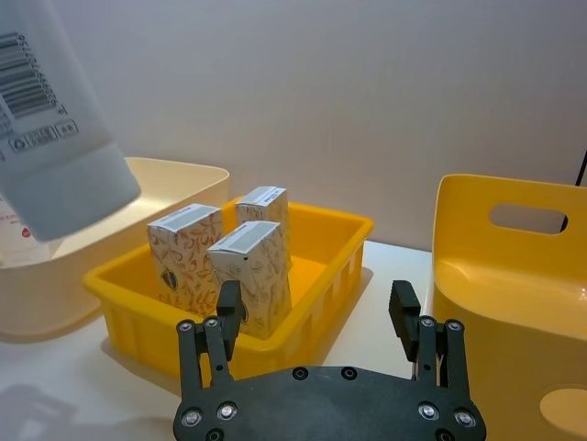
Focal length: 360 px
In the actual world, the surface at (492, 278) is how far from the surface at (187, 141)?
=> 0.491 metres
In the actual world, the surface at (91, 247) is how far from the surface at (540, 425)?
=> 0.352 metres
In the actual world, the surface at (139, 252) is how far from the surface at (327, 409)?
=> 0.269 metres
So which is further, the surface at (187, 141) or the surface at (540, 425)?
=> the surface at (187, 141)
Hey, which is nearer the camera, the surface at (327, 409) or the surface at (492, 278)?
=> the surface at (327, 409)
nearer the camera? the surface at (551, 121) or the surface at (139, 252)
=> the surface at (139, 252)
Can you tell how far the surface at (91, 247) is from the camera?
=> 0.324 metres
